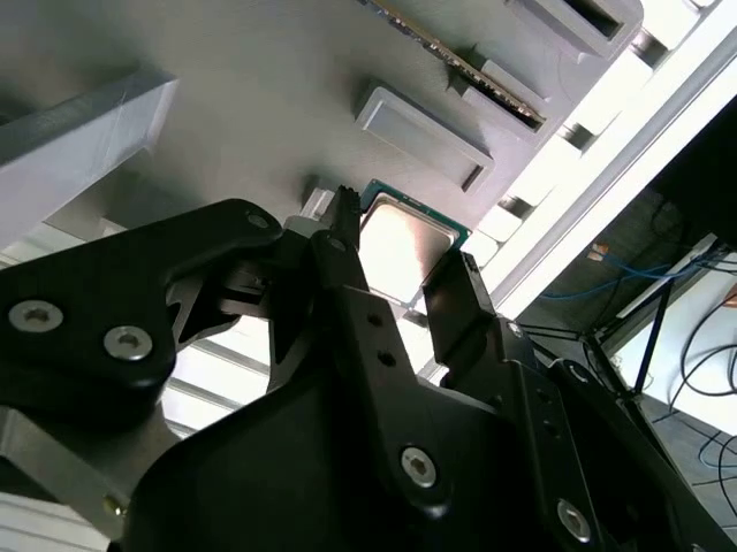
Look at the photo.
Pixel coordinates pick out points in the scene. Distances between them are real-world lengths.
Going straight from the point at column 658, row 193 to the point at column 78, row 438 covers 132 centimetres.
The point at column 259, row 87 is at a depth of 18 centimetres.
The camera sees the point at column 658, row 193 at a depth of 112 centimetres.
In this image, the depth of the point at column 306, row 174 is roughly 20 centimetres.
